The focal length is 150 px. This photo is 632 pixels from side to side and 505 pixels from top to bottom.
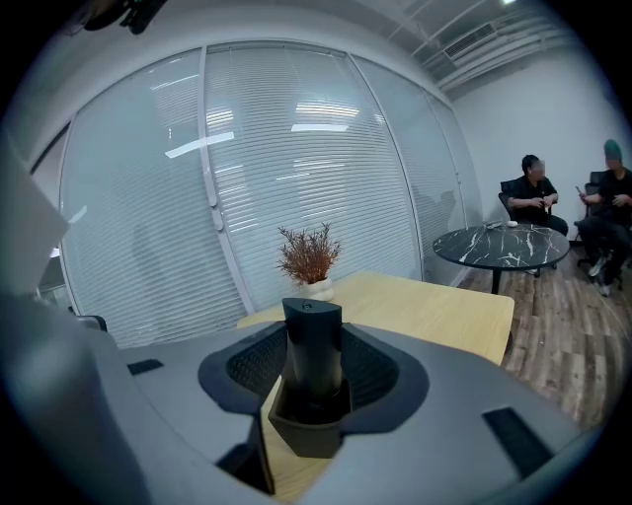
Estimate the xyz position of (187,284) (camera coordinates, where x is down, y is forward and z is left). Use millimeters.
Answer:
(139, 491, 528)

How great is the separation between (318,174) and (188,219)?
0.599m

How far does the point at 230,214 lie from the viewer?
53.8cm

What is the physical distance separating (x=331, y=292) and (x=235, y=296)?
395 millimetres

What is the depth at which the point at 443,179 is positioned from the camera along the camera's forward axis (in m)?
1.048

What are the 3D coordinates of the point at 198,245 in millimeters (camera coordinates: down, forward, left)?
(-23, 507, 468)

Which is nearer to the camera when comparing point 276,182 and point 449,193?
point 276,182

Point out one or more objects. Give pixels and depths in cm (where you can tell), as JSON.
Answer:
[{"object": "remote control", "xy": [312, 329]}, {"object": "dried plant", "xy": [308, 259], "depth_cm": 47.0}, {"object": "small dark holder", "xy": [308, 433]}]

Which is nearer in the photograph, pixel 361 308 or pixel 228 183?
pixel 361 308

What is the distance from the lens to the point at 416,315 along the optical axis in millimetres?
299

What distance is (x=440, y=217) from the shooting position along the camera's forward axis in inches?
40.14

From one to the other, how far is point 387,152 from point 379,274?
777 millimetres

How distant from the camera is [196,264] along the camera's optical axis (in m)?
0.504

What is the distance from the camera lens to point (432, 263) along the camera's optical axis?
3.229 feet

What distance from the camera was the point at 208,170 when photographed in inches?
18.93

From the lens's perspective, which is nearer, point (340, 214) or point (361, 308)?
point (361, 308)

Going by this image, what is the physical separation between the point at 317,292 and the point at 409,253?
0.736 meters

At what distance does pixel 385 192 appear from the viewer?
794 millimetres
